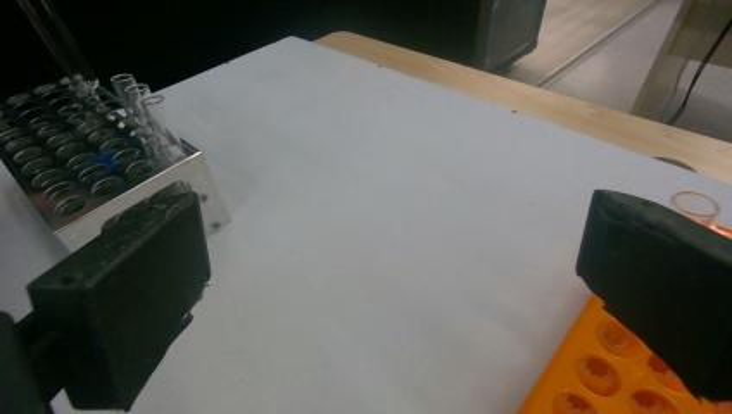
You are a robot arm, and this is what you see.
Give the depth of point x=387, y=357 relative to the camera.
roughly 8.9 in
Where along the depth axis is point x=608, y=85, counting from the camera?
roughly 69.8 in
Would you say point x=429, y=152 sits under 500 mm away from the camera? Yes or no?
yes
